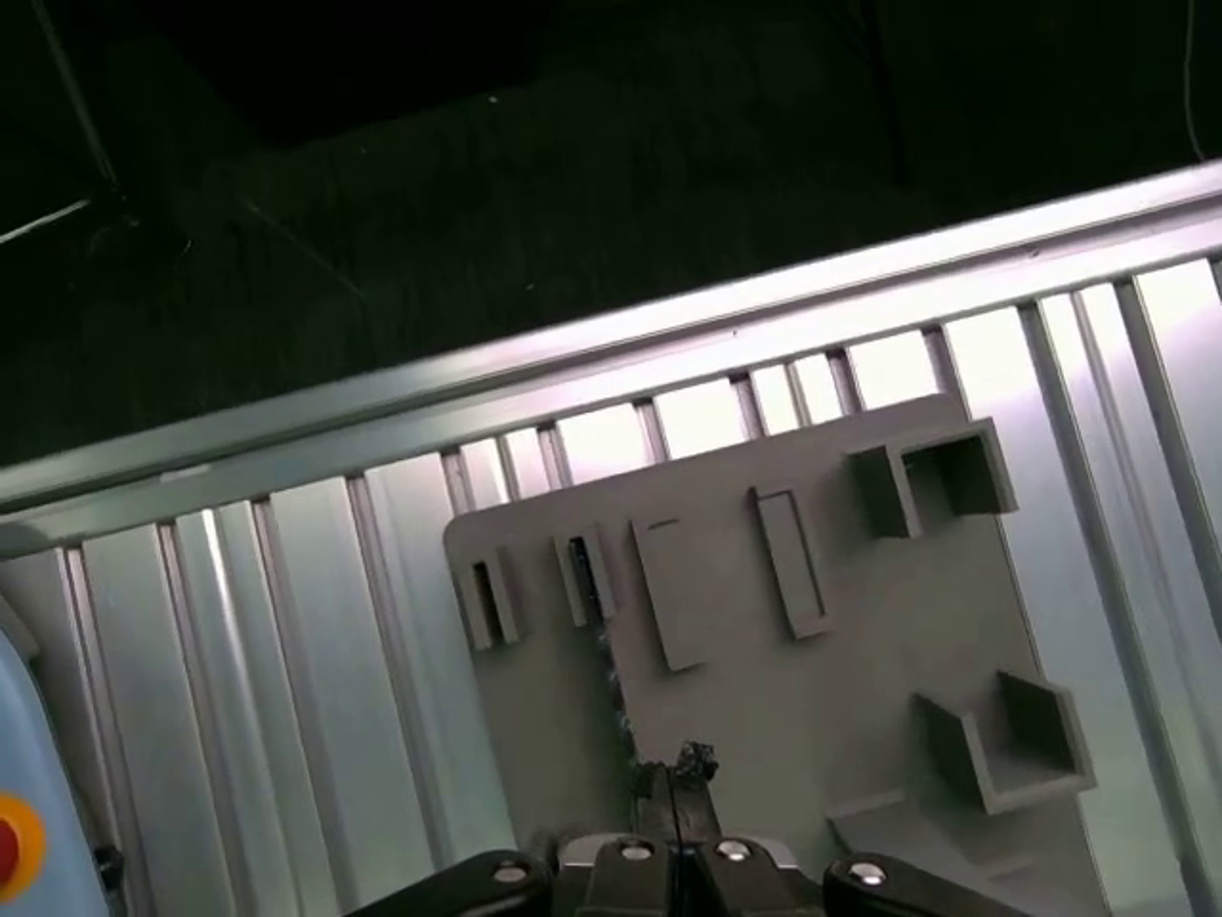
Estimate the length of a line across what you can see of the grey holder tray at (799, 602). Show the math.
Physical size ≈ 20.7 cm
Edge pixels: (504, 782), (1032, 650)
Apparent size = √((1032 − 504)² + (782 − 650)²) = 544 px
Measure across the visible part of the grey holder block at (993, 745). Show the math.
Physical size ≈ 5.2 cm
Edge pixels: (935, 762), (1078, 721)
Apparent size = √((1078 − 935)² + (762 − 721)²) = 149 px
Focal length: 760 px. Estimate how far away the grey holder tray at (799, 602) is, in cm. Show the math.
Depth = focal length × physical size / apparent size = 760 × 20.7 / 544 = 28.9 cm
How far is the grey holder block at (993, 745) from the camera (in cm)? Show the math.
Depth = focal length × physical size / apparent size = 760 × 5.2 / 149 = 26.5 cm
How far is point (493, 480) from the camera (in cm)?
29.9
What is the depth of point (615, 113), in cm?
113.4
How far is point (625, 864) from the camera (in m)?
0.107
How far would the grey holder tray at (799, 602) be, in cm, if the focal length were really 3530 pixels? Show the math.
Depth = focal length × physical size / apparent size = 3530 × 20.7 / 544 = 134.3 cm
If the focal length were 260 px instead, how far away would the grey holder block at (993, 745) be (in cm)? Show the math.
Depth = focal length × physical size / apparent size = 260 × 5.2 / 149 = 9.1 cm
